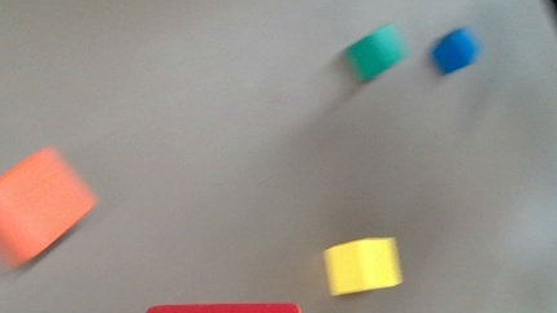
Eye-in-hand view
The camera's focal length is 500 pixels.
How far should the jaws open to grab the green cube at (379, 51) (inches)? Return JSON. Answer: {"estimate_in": 1.8}
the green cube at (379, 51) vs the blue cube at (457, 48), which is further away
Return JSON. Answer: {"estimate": "blue cube"}
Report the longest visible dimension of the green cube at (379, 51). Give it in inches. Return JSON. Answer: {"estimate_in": 2.7}
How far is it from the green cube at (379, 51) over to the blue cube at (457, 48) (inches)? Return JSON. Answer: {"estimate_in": 9.2}
